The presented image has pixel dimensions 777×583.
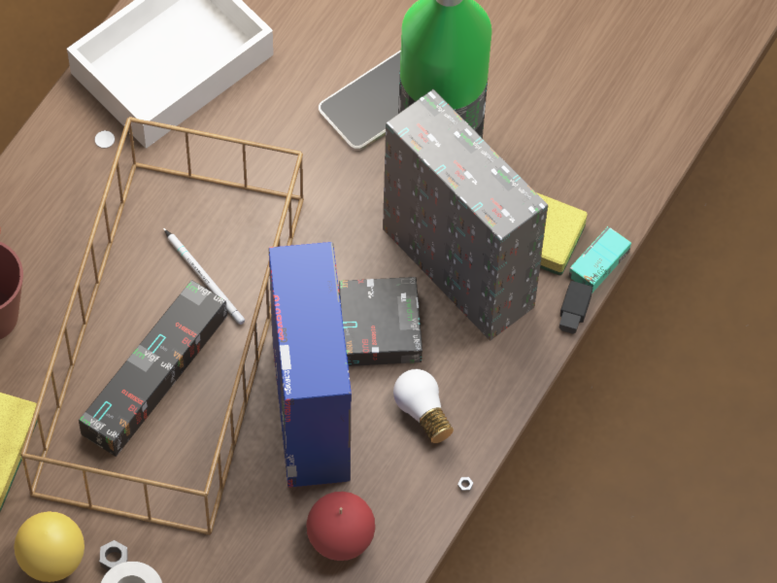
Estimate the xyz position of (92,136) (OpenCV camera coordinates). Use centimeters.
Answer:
(-31.0, -16.2, 295.5)

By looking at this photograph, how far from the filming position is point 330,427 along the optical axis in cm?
265.8

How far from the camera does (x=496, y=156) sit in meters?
2.708

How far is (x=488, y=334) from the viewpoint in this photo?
2.842 metres

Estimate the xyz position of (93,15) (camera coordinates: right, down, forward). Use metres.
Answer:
(-0.426, -0.399, 4.079)

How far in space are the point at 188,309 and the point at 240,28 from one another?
0.359 metres

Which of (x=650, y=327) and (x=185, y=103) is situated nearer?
(x=185, y=103)

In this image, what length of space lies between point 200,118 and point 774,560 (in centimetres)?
114.2

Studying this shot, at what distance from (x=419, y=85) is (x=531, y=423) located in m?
0.356

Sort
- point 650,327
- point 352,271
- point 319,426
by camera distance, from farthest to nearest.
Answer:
point 650,327 > point 352,271 > point 319,426

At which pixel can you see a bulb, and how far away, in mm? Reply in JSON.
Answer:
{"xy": [422, 403], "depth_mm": 2773}

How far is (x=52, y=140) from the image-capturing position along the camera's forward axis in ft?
9.686

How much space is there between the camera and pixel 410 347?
281.3 centimetres

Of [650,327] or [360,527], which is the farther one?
[650,327]

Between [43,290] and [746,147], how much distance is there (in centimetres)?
142.8

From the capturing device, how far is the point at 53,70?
4033mm

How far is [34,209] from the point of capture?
291.3 centimetres

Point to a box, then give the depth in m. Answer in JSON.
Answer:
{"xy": [381, 321], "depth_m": 2.826}

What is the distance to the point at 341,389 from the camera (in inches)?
102.47
